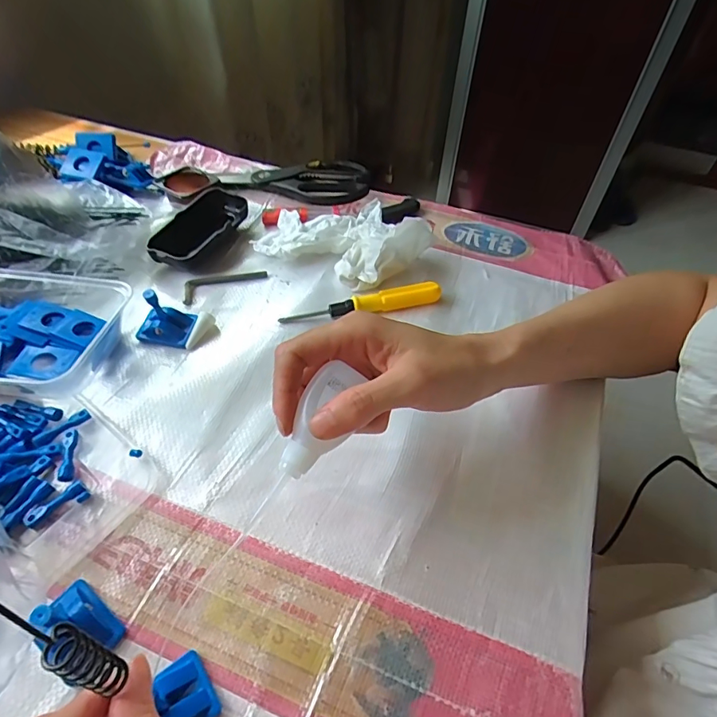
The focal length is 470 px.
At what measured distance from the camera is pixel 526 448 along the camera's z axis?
349 millimetres

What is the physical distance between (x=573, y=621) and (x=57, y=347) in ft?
1.353

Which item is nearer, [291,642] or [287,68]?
[291,642]

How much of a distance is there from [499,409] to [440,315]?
0.105 meters

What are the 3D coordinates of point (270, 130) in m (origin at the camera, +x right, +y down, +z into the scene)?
(-0.228, -0.591, 1.213)

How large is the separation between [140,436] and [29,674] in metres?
0.144

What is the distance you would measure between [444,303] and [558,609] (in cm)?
25.7

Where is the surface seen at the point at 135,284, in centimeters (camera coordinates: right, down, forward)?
(-21.4, -7.1, 45.0)

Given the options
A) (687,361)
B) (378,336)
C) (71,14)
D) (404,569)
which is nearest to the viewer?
(378,336)

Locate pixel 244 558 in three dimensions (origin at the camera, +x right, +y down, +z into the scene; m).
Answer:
(-0.070, 0.123, 0.288)

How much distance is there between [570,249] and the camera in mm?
485

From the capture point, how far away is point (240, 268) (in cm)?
46.9

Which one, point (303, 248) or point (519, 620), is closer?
point (519, 620)

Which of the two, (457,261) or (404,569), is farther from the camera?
(457,261)

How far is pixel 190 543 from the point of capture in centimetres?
29.3

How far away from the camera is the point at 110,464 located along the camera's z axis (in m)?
0.324

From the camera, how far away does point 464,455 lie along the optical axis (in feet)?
1.115

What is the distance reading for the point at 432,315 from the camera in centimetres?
42.0

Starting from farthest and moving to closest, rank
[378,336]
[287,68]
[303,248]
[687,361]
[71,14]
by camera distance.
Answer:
[287,68]
[71,14]
[303,248]
[687,361]
[378,336]

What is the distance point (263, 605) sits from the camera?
0.889 ft

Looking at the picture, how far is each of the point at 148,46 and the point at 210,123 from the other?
0.189 meters

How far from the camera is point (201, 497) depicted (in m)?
0.312

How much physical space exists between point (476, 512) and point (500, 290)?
22.2cm
